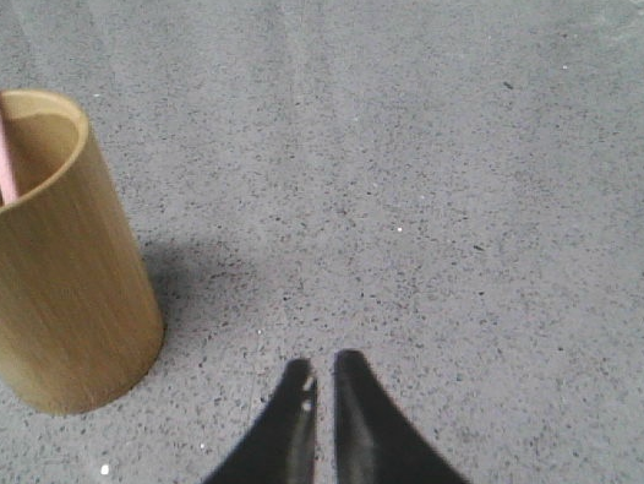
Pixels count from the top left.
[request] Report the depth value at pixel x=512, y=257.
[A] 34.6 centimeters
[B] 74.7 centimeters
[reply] A
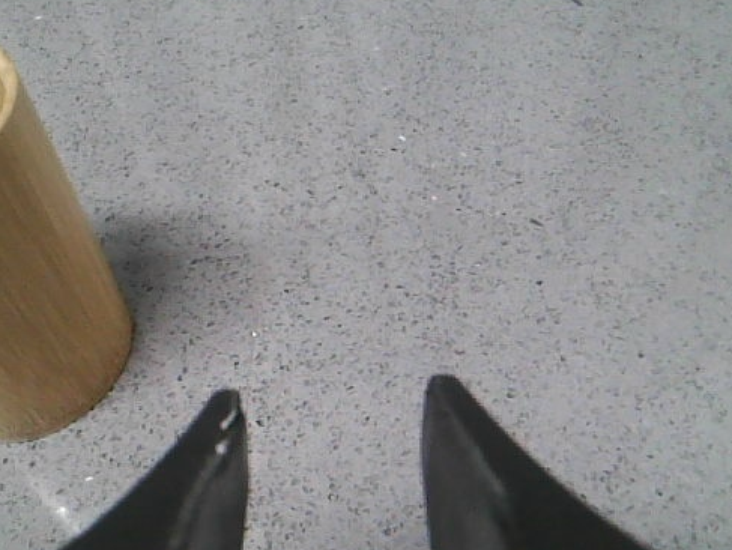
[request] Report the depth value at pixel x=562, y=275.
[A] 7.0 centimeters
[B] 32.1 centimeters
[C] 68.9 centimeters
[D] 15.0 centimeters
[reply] B
